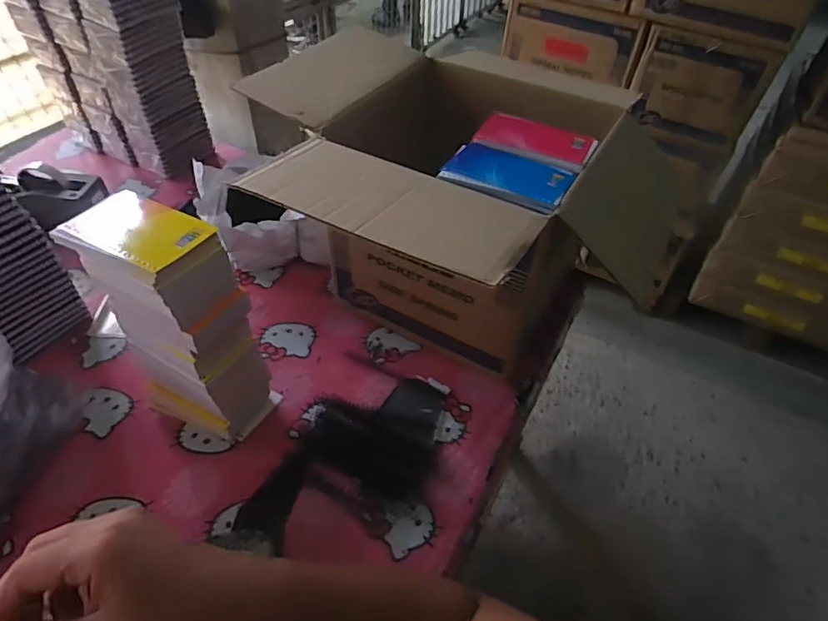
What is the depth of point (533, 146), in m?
0.62
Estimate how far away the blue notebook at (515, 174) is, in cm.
57.5
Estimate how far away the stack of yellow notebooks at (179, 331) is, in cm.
58.7
